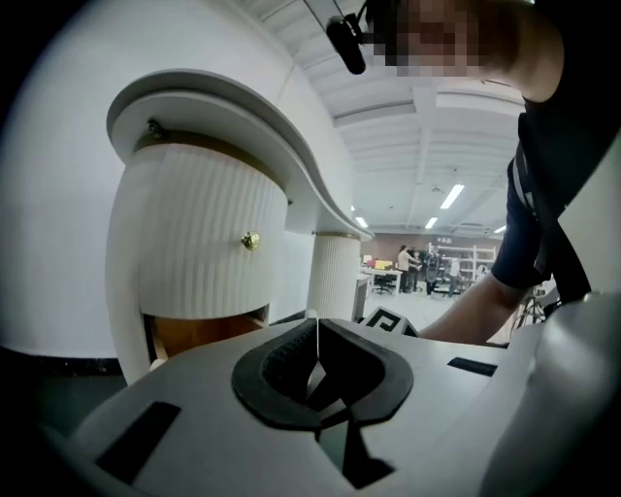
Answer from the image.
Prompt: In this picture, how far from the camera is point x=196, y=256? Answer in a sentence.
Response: Looking through the camera, point x=196, y=256 is about 14.6 cm away.

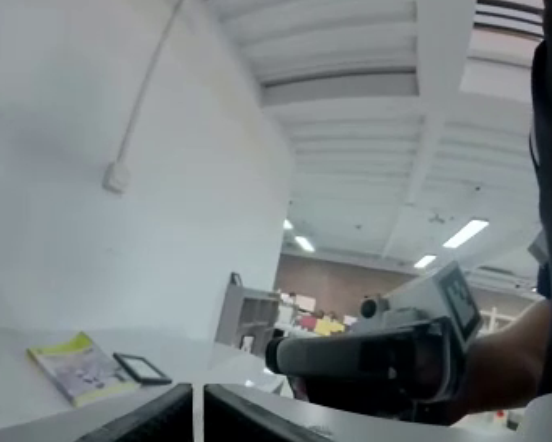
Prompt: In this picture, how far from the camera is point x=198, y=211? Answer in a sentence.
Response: Looking through the camera, point x=198, y=211 is about 127.4 cm away.

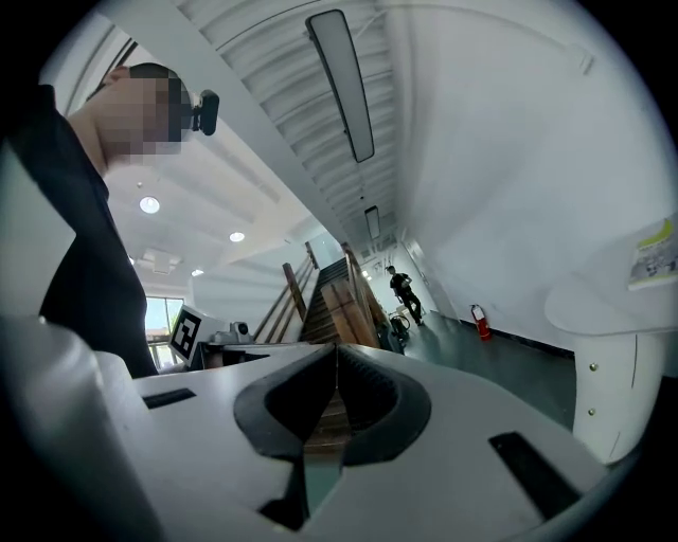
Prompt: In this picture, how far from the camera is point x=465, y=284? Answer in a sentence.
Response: Looking through the camera, point x=465, y=284 is about 173.6 cm away.

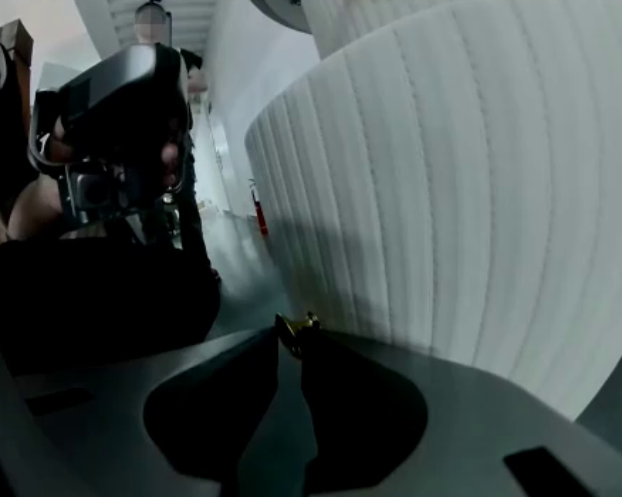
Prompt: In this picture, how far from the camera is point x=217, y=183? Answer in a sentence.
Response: Looking through the camera, point x=217, y=183 is about 349.0 cm away.

